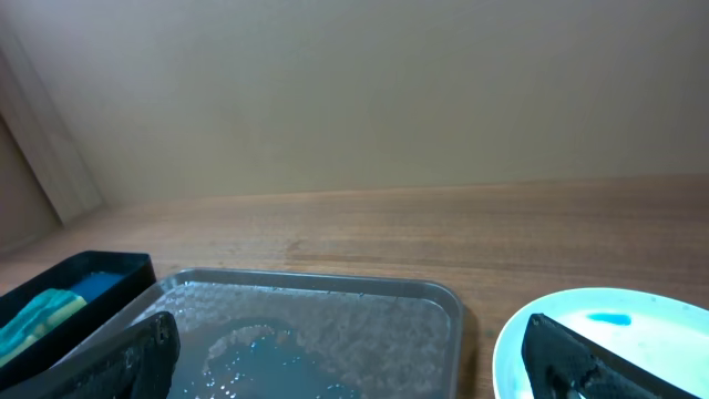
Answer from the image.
Q1. Compute the distance along the gripper's forward axis from the finger tips to the tray near (291, 334).
A1. 202 mm

Q2. Operator question: how far should I jog the arm left/right and up/down to center on the tray near (291, 334)?
A2. Left 62 mm and down 206 mm

